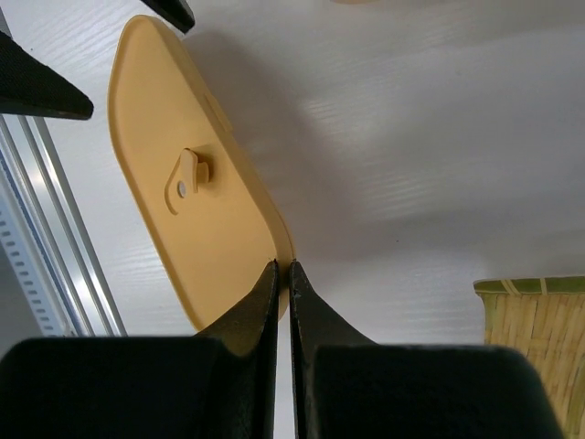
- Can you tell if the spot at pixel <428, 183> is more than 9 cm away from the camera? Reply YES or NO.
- YES
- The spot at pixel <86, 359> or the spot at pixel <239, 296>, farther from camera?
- It would be the spot at pixel <239, 296>.
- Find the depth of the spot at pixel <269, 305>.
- 10.2 cm, roughly.
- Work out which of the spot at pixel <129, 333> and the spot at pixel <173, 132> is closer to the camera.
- That's the spot at pixel <173, 132>.
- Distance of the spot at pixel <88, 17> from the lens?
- Close to 24.0 cm.
